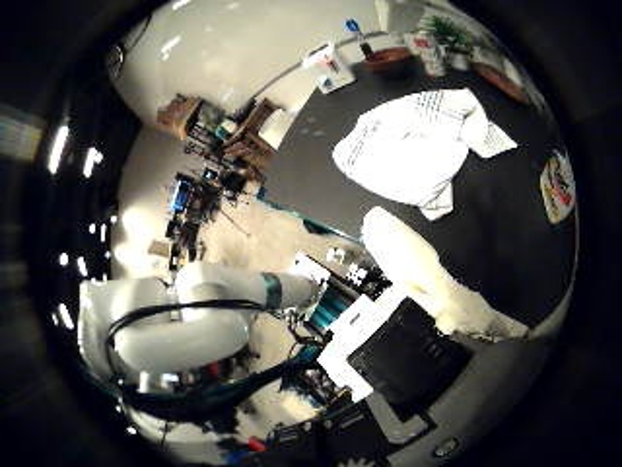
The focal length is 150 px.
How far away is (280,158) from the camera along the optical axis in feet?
1.882

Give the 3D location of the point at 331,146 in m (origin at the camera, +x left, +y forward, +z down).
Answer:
(-0.067, 0.409, -0.254)

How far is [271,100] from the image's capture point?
1.072 m

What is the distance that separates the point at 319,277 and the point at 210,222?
4.275 metres

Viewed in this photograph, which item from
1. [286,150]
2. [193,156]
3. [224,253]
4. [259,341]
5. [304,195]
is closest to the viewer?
[304,195]

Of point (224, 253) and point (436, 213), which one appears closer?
point (436, 213)

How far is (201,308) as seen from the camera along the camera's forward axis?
14.6 cm

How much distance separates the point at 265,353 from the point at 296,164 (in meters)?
1.904

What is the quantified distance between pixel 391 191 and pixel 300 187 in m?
0.271

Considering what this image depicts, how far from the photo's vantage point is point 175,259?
1.801 meters

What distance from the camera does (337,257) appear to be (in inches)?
39.58

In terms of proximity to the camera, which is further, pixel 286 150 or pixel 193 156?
pixel 193 156

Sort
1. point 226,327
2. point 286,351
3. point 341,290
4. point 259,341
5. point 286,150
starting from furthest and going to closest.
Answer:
point 259,341 > point 286,351 > point 286,150 > point 341,290 > point 226,327

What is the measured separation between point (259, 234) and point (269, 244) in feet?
0.920

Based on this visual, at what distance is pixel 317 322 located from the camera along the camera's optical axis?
36.8cm

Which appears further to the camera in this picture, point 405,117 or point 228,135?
point 228,135

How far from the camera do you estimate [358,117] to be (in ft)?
1.216

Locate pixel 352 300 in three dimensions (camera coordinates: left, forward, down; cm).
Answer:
(-10.7, 33.4, 17.3)

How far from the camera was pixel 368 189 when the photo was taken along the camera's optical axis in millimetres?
304

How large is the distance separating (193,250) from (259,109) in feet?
13.451

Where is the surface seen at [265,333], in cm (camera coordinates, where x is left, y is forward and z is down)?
(49.3, 140.1, 115.7)

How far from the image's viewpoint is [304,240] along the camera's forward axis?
1.397m

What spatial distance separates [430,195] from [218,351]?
0.399 m
